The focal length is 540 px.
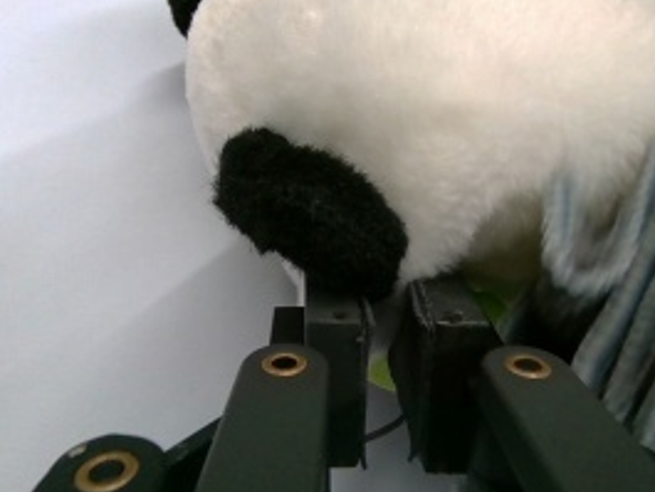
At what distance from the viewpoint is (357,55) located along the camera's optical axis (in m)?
0.11

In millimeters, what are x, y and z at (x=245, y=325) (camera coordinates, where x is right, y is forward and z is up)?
(-28, 187, -28)

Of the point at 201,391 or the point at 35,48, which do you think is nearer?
the point at 201,391

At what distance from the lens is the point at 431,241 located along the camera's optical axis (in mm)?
94

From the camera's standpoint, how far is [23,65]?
22.9 cm

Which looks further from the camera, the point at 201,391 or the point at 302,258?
the point at 201,391

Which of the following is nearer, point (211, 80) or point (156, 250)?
point (211, 80)

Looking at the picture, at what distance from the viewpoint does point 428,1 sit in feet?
0.36

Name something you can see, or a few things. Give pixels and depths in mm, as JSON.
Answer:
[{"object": "plush panda", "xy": [446, 105], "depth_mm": 108}]

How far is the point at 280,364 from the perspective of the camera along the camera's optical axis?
0.07m

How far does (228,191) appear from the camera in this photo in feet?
0.31

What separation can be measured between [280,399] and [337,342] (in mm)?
18

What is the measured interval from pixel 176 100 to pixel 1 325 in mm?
129

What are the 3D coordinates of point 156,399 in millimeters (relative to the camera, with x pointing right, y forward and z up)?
(-52, 161, -46)

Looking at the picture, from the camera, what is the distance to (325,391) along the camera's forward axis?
6.7 cm

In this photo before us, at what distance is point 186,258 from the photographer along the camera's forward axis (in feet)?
0.64

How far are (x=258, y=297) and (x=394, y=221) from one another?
0.368ft

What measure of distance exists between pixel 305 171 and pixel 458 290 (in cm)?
3.3
